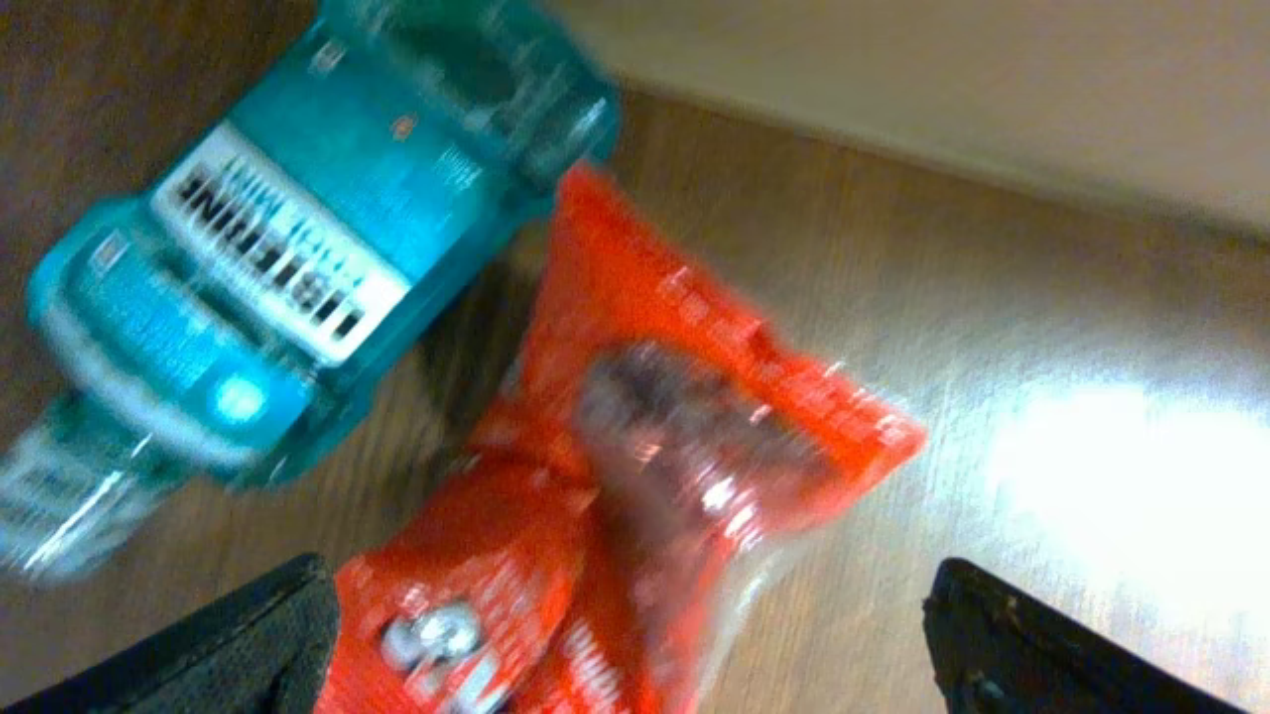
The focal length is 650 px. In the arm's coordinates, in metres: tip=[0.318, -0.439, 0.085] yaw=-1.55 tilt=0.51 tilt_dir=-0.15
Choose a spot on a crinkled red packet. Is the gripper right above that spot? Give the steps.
Crinkled red packet: at (677, 445)
Spot straight below the gripper: (606, 517)
Offset right in the picture ~ 0.014 m
Offset up in the picture ~ 0.019 m
Picture right, in the arm's axes = (cos(yaw), sin(yaw)) = (cos(-1.55), sin(-1.55)) = (0.021, -1.000)
Picture up, in the arm's axes = (-sin(yaw), cos(yaw)) = (1.000, 0.021)
Move = offset right * picture right + offset up * picture up = 0.014 * (0.021, -1.000) + 0.019 * (1.000, 0.021) = (0.019, -0.014) m
New position = tip + move = (0.318, -0.439) + (0.019, -0.014) = (0.337, -0.453) m
Distance to move = sqrt(0.019**2 + (-0.014)**2) = 0.024 m
Lined up (within 0.02 m)? 0.024 >= 0.02, so no
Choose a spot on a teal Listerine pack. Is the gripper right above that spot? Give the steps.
Teal Listerine pack: at (241, 288)
Spot straight below the gripper: (606, 517)
Offset right in the picture ~ -0.082 m
Offset up in the picture ~ 0.053 m
Picture right, in the arm's axes = (cos(yaw), sin(yaw)) = (cos(-1.55), sin(-1.55)) = (0.021, -1.000)
Picture up, in the arm's axes = (-sin(yaw), cos(yaw)) = (1.000, 0.021)
Move = offset right * picture right + offset up * picture up = -0.082 * (0.021, -1.000) + 0.053 * (1.000, 0.021) = (0.051, 0.083) m
New position = tip + move = (0.318, -0.439) + (0.051, 0.083) = (0.369, -0.356) m
Distance to move = sqrt(0.051**2 + 0.083**2) = 0.097 m
Lined up (within 0.02 m)? 0.097 >= 0.02, so no
